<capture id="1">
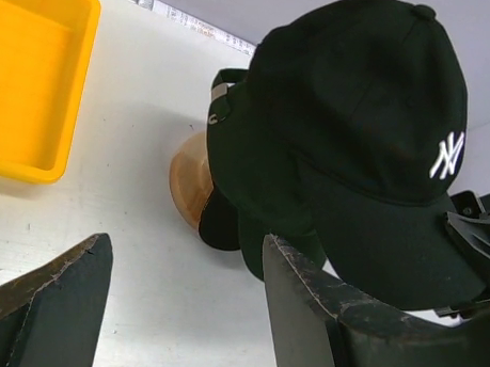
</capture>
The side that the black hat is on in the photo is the right.
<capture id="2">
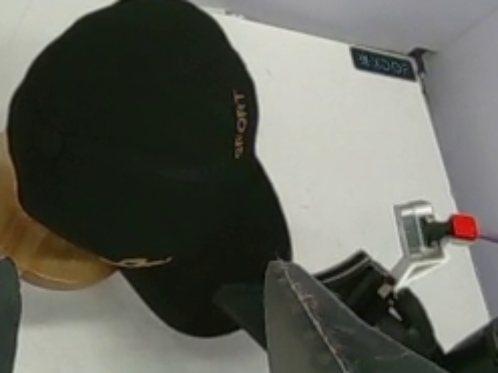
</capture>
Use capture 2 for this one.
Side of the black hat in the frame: left.
